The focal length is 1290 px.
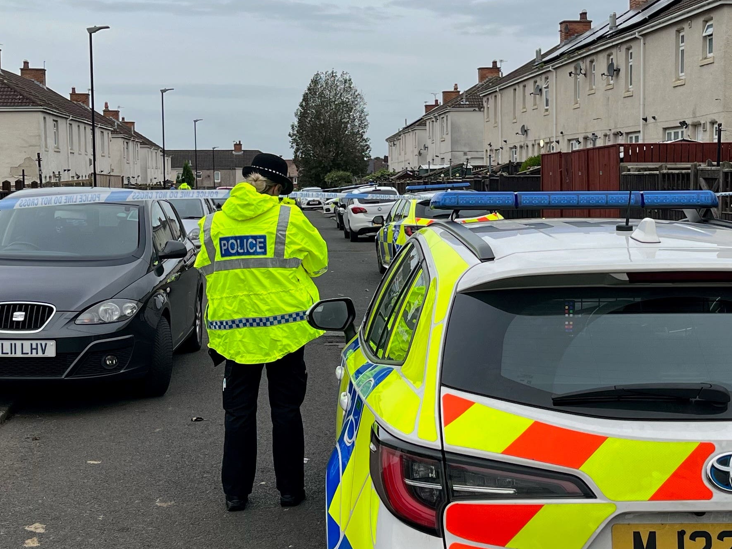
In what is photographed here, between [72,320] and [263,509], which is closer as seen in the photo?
[263,509]

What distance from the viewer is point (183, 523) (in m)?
6.33

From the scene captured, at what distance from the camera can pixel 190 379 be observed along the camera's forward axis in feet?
36.1

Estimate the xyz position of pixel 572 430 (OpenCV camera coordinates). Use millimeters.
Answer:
(484, 366, 3006)

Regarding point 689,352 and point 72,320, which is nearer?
point 689,352

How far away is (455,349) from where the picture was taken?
3.27 metres

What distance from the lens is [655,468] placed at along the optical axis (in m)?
2.93

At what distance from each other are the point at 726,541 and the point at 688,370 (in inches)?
17.5

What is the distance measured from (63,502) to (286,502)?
1.17 m

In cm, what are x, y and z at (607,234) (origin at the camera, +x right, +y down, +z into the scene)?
(73, -12, 387)

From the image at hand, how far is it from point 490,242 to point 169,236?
312 inches

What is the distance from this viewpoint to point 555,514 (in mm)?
2934

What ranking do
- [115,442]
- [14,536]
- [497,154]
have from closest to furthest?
[14,536] → [115,442] → [497,154]

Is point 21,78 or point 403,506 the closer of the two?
point 403,506

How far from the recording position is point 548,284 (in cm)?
332

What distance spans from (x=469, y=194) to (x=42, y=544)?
99.5 inches

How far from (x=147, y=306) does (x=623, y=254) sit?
22.2ft

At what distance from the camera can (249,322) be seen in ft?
21.0

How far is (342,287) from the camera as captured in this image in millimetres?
20104

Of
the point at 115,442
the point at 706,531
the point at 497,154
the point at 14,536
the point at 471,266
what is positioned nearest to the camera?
the point at 706,531

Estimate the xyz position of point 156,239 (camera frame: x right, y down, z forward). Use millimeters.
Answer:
(-1760, -292, 11032)

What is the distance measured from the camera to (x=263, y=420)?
9225 millimetres

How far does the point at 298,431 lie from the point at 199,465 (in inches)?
49.4
